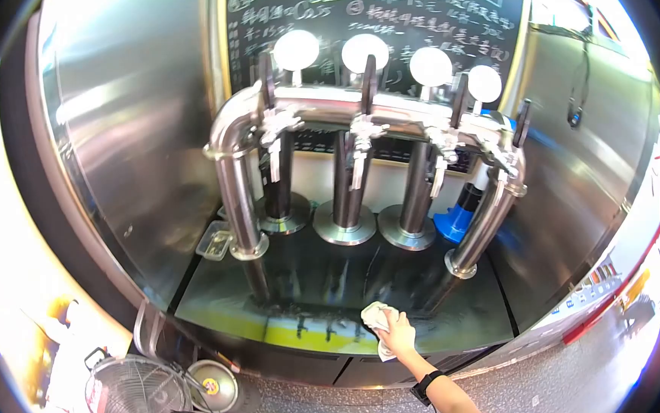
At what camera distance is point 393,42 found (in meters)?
0.611

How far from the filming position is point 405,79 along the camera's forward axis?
70.9 cm

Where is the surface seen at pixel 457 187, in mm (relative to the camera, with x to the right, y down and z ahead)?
(603, -88, 985)

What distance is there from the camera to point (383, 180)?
1.063 metres

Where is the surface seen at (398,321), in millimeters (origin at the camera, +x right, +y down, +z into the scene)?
(186, 309, 556)

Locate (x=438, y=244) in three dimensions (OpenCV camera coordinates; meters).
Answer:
(0.656, 0.226, 1.290)

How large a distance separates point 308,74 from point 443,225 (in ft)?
2.708

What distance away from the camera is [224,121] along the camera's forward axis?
0.497 m

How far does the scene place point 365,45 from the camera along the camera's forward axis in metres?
0.370

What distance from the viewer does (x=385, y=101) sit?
1.802ft

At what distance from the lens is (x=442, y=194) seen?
1056mm

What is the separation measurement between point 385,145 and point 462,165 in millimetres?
387

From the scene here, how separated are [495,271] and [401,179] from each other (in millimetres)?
602

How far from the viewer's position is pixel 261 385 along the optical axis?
109.9 centimetres

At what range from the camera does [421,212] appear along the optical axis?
2.640ft
